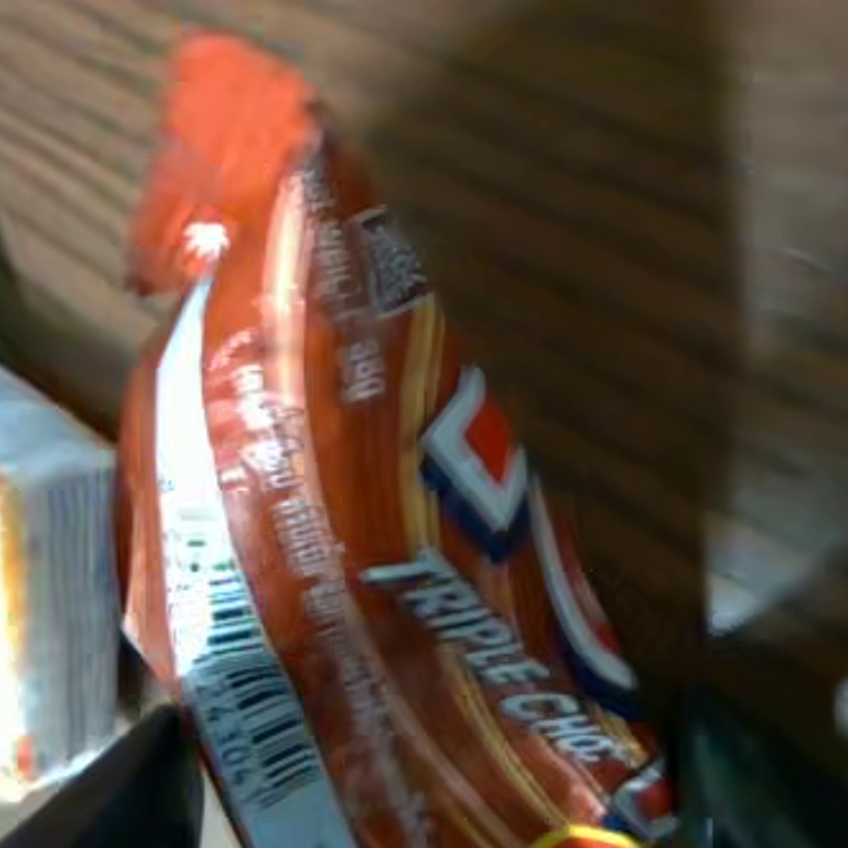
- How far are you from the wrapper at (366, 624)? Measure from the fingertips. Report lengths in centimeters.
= 2.3
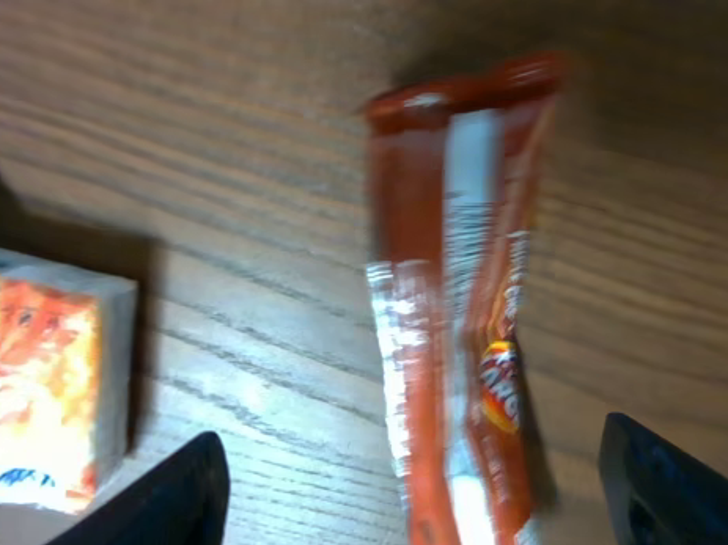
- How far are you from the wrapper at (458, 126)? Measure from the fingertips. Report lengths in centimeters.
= 9.4
